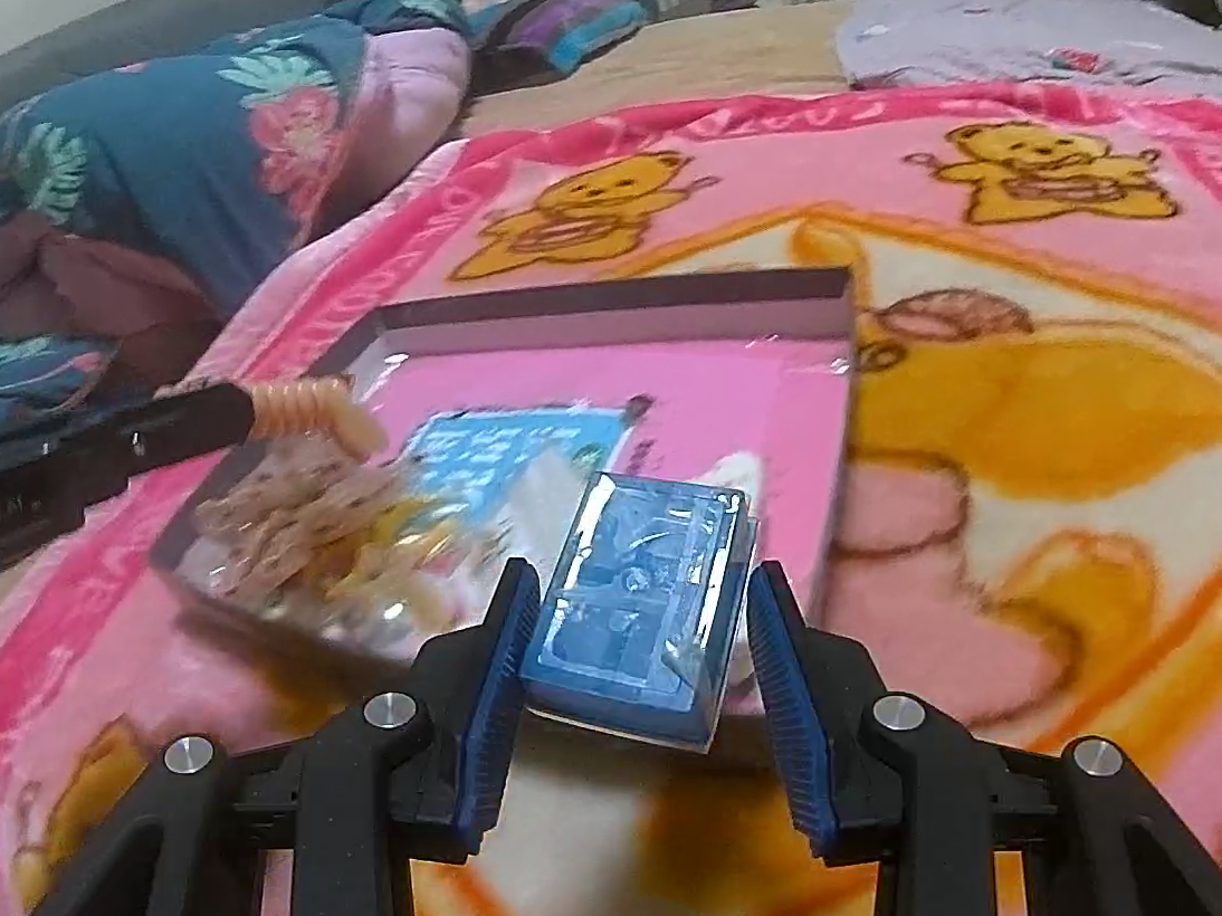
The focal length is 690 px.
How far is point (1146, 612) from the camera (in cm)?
17.1
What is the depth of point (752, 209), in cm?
47.3
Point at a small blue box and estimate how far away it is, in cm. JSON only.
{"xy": [646, 587], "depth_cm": 10.6}
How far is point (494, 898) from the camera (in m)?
0.156
